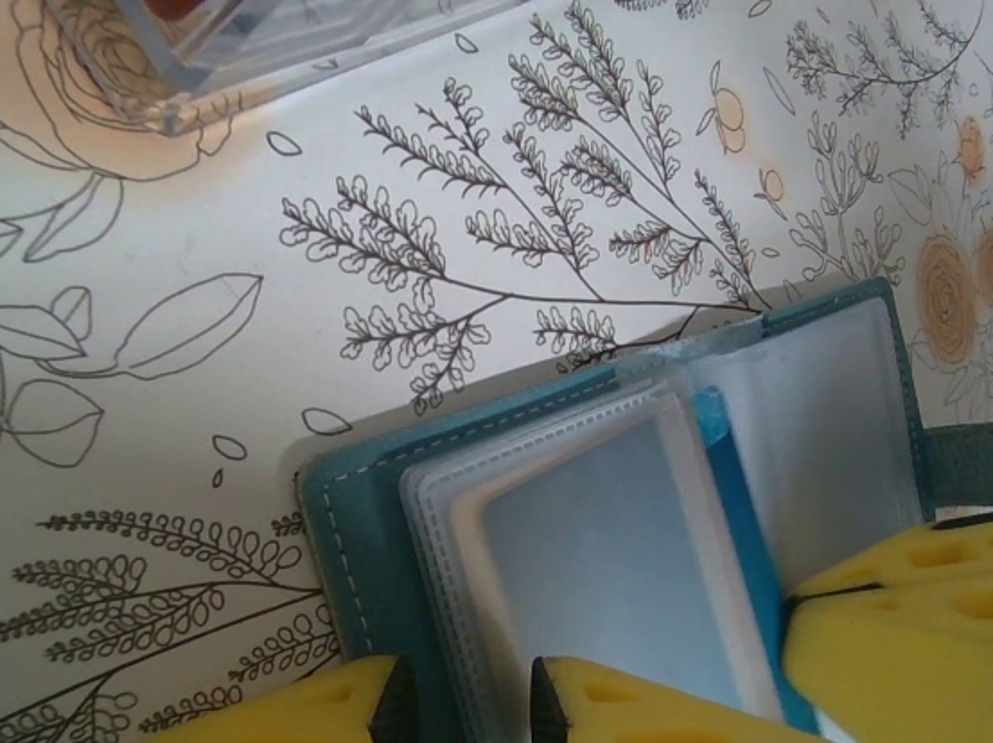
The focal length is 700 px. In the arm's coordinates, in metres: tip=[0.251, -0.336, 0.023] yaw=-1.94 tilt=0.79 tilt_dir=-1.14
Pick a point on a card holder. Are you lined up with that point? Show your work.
Card holder: at (347, 539)
Where the gripper would land if lowered straight down: (459, 683)
Offset right in the image ≈ -0.016 m
Offset up in the image ≈ 0.021 m
Image right, in the arm's axes = (cos(yaw), sin(yaw)) = (cos(-1.94), sin(-1.94)) = (-0.361, -0.933)
Image up, in the arm's axes = (-sin(yaw), cos(yaw)) = (0.933, -0.361)
Move = offset right × image right + offset up × image up = -0.016 × (-0.361, -0.933) + 0.021 × (0.933, -0.361) = (0.025, 0.007) m
New position = tip + move = (0.251, -0.336) + (0.025, 0.007) = (0.276, -0.329) m
Distance to move = √(0.025² + 0.007²) = 0.026 m
Lined up (within 0.02 m)? 0.026 ≥ 0.02, so no
